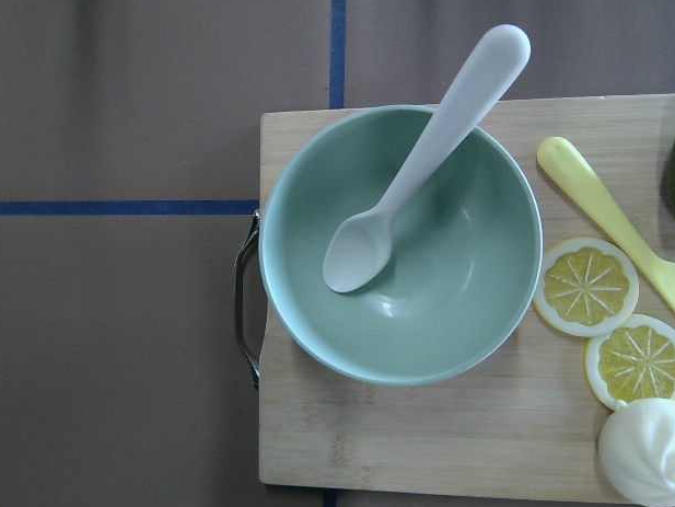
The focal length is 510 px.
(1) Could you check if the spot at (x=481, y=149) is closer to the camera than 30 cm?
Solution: Yes
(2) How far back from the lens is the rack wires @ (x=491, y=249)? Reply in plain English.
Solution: I can't find the rack wires in this picture.
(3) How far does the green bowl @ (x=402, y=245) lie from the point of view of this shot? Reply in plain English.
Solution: 29.7 cm or so.
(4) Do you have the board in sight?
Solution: Yes
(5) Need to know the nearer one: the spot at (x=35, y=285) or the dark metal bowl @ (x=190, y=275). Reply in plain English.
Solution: I can't find the dark metal bowl in this picture.
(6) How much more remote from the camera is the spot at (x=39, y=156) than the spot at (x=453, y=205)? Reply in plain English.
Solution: My estimate is 8.6 cm.
